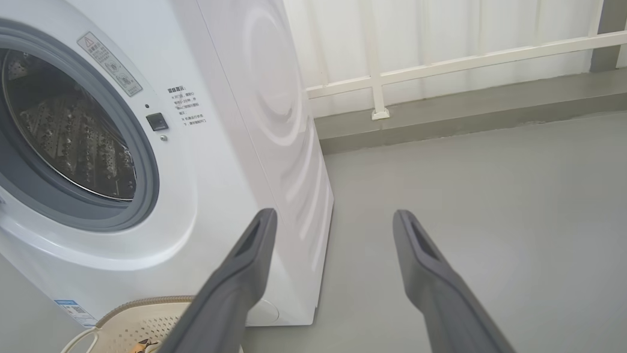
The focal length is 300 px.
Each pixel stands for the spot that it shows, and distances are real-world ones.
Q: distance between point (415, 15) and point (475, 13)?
21 cm.
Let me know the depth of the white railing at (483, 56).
109 cm.
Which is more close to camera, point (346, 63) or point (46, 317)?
Point (46, 317).
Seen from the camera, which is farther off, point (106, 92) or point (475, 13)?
Point (475, 13).
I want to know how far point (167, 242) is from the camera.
52 cm.
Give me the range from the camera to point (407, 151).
111 cm.
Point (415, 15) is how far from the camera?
109 cm.
